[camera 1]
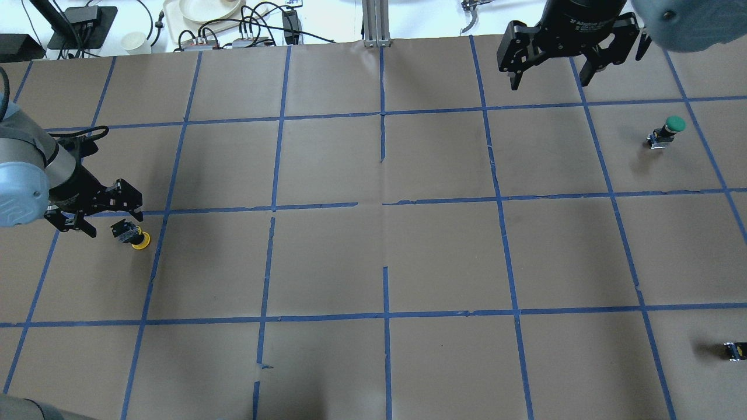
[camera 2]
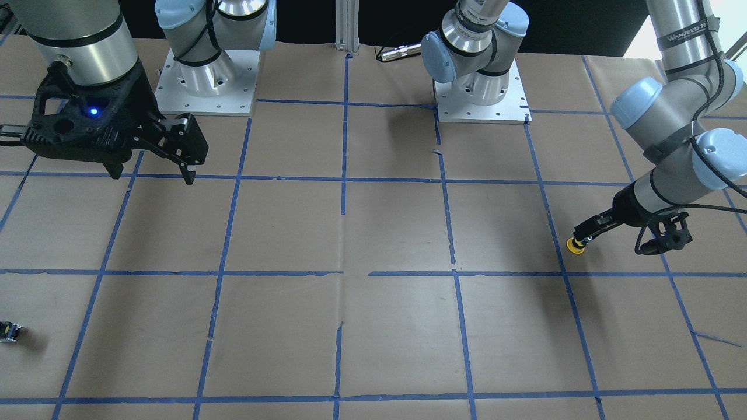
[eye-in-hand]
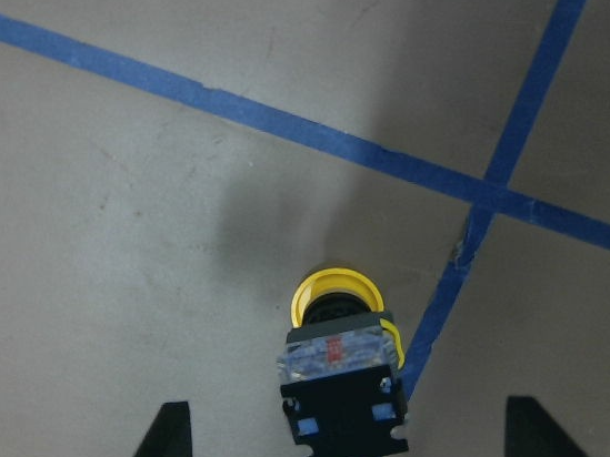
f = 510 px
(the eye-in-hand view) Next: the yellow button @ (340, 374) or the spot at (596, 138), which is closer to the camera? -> the yellow button @ (340, 374)
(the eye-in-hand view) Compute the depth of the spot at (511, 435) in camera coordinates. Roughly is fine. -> 6in
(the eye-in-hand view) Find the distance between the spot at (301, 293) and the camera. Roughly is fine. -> 8in
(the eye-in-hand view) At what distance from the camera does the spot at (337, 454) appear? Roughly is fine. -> 6in
